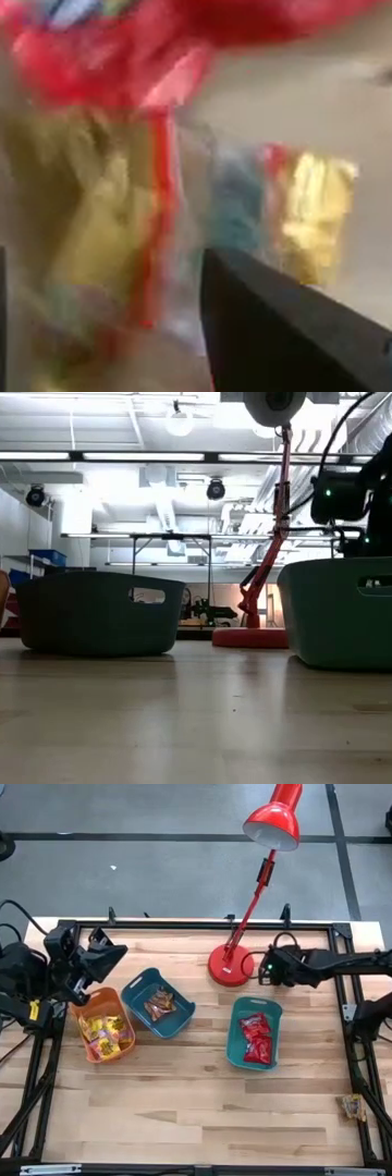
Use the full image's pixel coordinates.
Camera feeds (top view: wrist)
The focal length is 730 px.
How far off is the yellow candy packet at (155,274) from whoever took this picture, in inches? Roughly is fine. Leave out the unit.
5

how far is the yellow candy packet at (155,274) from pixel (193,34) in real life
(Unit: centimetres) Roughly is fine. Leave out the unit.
5

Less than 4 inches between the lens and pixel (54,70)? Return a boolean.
false

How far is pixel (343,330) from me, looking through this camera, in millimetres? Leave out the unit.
83

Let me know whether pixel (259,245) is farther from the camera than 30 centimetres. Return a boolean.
false

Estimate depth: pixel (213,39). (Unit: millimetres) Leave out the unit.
141

